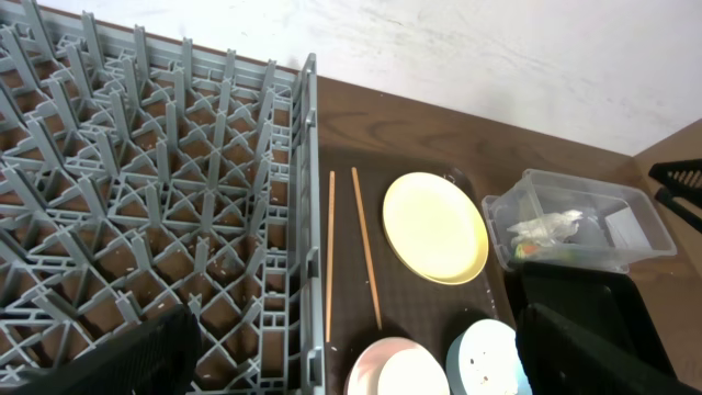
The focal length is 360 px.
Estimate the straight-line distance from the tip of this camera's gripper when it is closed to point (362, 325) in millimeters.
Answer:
365

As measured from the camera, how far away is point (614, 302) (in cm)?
63.3

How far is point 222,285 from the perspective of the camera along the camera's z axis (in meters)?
0.397

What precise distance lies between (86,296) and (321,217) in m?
0.271

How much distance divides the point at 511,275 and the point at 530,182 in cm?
15.1

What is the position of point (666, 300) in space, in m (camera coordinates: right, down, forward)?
(0.617, 0.201, 0.696)

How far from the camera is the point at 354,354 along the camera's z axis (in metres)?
0.418

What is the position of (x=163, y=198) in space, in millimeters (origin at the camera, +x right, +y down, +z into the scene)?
(-221, 0, 414)

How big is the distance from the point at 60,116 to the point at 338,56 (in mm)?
396

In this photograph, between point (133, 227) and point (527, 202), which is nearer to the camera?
point (133, 227)

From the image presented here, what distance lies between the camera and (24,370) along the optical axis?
0.961 feet

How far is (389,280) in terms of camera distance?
48.4 centimetres

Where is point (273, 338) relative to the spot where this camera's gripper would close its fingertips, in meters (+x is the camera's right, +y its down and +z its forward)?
(-0.086, 0.119, 0.292)

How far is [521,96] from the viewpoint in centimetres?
71.9

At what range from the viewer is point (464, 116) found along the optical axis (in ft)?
2.435

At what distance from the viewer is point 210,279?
1.258 feet

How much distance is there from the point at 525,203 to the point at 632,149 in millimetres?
581

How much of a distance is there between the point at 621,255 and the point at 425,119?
41.4 cm

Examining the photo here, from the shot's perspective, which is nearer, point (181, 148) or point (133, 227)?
point (133, 227)

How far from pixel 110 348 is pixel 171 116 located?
40.7 centimetres

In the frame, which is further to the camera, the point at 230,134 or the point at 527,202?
the point at 527,202

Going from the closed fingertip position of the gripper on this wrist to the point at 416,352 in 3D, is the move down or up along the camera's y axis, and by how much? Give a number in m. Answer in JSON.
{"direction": "down", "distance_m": 0.138}

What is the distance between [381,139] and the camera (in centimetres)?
61.5

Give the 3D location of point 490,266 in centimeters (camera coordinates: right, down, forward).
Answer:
(21.7, 10.8, 56.3)

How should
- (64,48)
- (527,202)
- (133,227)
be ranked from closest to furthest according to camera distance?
1. (133,227)
2. (64,48)
3. (527,202)

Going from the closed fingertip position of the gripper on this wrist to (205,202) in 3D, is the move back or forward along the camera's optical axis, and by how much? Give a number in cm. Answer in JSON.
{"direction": "forward", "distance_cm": 26.9}

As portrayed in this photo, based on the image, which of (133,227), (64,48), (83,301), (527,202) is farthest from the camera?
(527,202)
